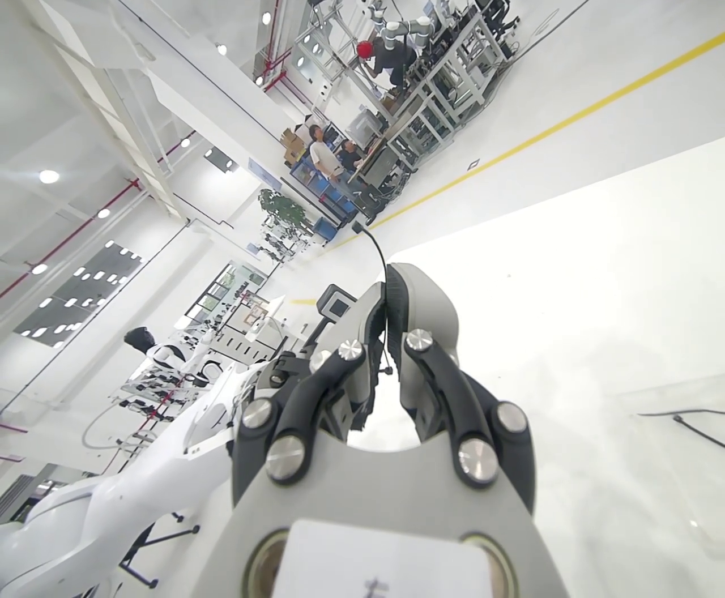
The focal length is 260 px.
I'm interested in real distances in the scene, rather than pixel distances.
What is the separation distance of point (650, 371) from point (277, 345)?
3537mm

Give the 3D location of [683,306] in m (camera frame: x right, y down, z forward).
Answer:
(0.300, 0.027, 0.253)

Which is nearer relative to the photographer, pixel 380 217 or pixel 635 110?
pixel 635 110

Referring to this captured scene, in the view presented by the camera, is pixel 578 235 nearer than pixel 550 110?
Yes

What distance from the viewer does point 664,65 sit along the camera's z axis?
1.419 meters

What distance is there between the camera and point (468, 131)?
3355mm

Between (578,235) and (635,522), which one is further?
(578,235)

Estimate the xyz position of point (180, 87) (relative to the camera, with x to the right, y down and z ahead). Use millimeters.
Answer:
(-3147, -2972, 3912)

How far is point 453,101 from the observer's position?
364.6cm

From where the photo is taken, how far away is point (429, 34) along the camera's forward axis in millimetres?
3203

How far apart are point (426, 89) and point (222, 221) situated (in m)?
5.215

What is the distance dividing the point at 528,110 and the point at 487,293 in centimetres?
276.3

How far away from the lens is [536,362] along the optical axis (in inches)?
12.80

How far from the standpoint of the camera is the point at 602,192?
40.6cm

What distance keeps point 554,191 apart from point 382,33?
3.186 metres

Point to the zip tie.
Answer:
(380, 253)

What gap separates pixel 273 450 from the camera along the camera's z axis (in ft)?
0.187

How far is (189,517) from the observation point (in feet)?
8.199
